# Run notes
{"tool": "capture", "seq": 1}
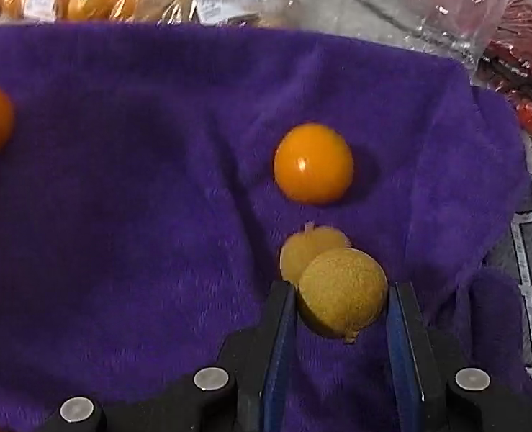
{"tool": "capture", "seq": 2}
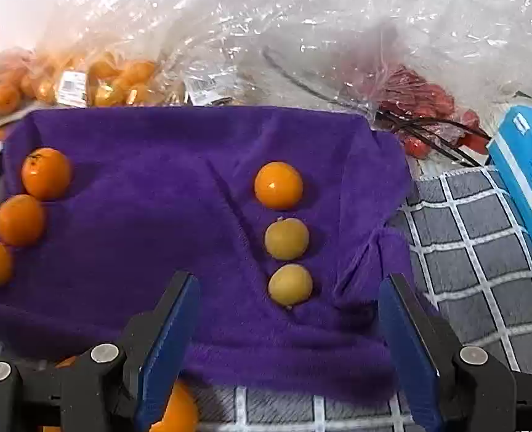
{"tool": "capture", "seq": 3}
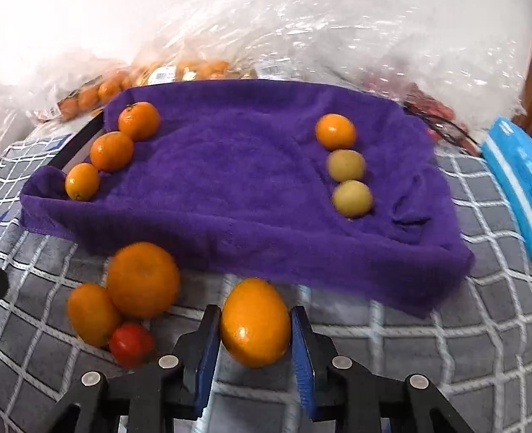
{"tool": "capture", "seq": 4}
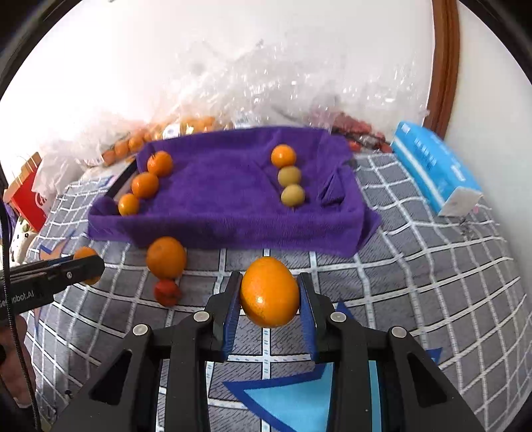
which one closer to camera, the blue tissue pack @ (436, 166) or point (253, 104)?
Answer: The blue tissue pack @ (436, 166), it seems.
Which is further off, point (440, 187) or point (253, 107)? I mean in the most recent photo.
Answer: Point (253, 107) lies farther out.
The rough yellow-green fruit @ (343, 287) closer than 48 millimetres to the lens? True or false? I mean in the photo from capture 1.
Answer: false
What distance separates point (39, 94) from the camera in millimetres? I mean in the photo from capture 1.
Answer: It's about 247 millimetres away.
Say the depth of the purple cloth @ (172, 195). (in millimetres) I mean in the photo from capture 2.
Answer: About 285 millimetres.
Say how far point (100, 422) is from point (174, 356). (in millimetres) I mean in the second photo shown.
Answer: Estimated: 32 millimetres.
